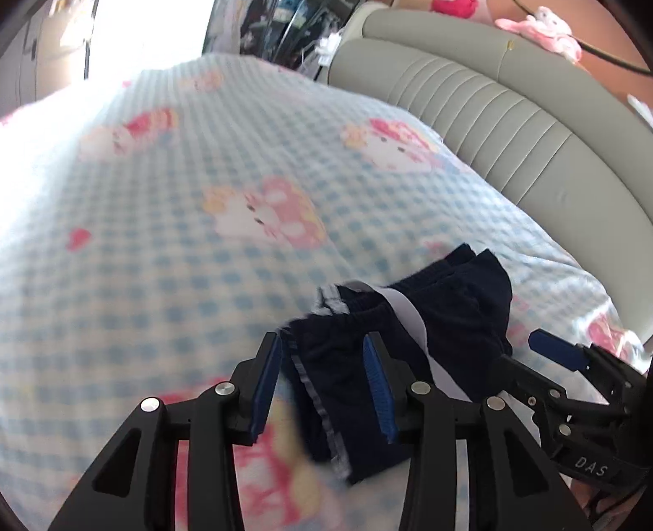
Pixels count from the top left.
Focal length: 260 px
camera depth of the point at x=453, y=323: 194 millimetres
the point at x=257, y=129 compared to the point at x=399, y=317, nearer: the point at x=399, y=317
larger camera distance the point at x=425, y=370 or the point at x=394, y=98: the point at x=394, y=98
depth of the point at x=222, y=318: 200 millimetres
